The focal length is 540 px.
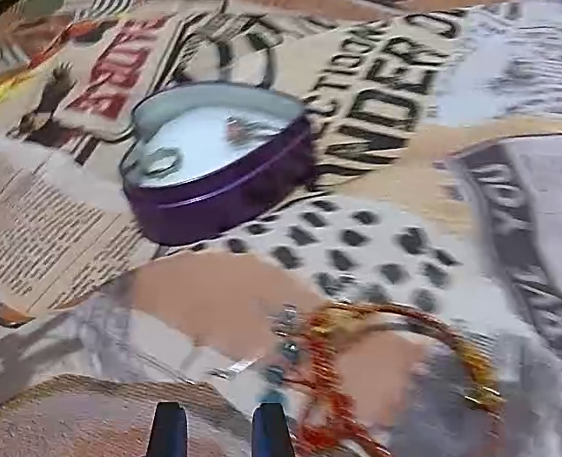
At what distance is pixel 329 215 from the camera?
21.3 centimetres

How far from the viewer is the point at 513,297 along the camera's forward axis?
0.590ft

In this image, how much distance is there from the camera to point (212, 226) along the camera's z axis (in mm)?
252

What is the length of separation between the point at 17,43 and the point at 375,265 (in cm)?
98.1

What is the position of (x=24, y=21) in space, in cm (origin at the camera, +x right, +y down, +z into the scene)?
(-53.2, -46.3, 100.6)

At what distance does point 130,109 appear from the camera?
0.350 metres

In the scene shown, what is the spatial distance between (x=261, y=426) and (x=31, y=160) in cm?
26.5

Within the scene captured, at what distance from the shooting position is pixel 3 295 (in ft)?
0.783

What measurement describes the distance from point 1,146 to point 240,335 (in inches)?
9.97

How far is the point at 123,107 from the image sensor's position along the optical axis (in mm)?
348

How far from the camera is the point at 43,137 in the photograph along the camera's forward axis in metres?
0.324

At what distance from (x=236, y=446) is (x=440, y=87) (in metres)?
0.251

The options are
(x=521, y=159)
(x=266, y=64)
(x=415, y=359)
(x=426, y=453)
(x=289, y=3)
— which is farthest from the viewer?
(x=289, y=3)

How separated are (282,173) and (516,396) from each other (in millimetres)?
156

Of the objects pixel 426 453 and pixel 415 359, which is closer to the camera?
pixel 426 453

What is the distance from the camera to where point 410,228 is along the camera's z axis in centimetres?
20.2

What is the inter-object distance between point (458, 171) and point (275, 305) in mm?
106

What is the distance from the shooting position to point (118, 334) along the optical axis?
0.587 ft

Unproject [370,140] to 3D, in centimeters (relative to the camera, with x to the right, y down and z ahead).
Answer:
(5.0, -4.9, 29.7)

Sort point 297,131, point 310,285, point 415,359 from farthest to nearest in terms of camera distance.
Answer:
point 297,131 > point 310,285 > point 415,359

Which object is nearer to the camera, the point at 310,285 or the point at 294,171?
the point at 310,285

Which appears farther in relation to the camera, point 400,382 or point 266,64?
point 266,64

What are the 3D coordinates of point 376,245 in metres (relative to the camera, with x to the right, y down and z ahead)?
(0.036, 0.006, 0.199)
